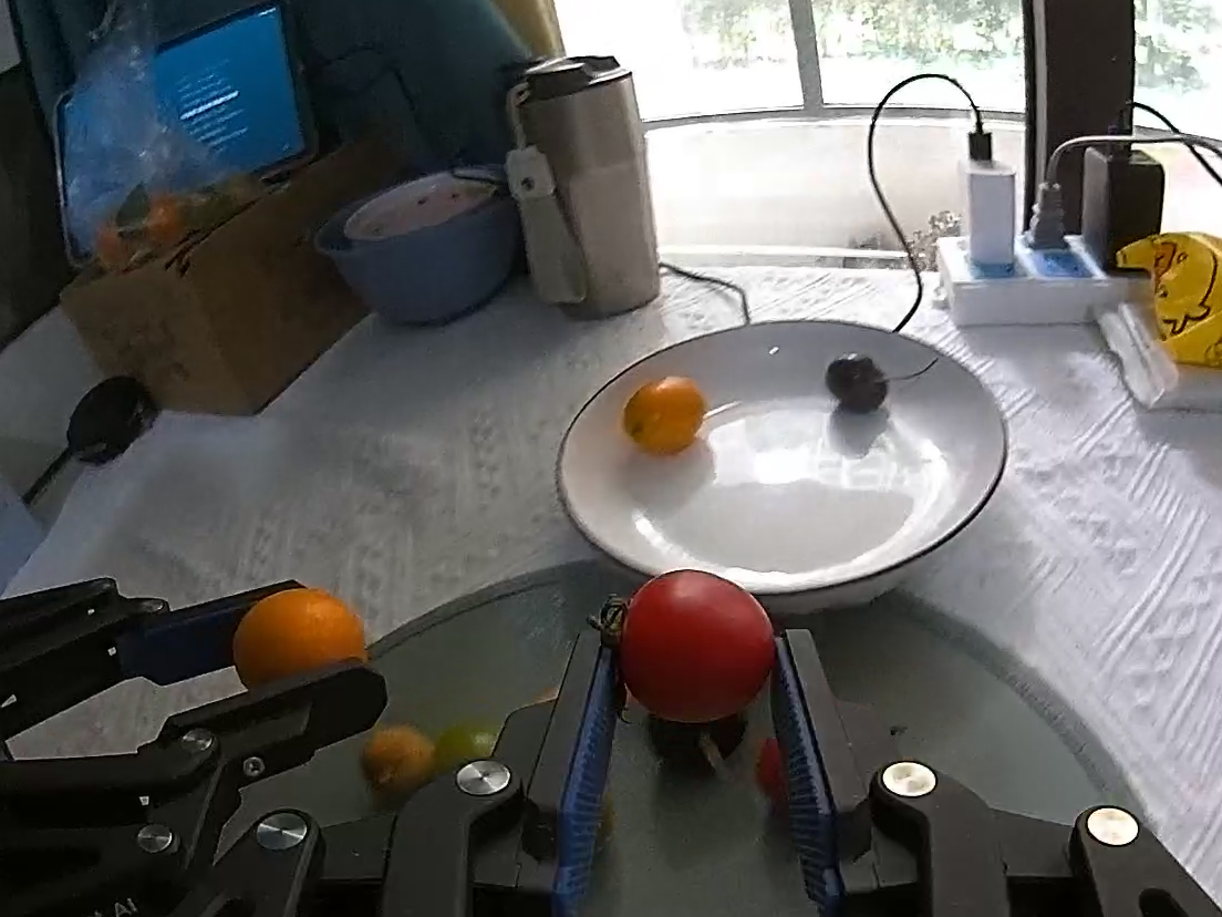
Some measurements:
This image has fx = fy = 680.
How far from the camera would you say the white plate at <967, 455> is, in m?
0.252 metres
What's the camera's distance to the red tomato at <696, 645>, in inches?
4.3 inches
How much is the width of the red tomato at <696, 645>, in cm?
2.7 centimetres
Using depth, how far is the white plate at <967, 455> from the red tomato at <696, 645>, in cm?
18.2 centimetres
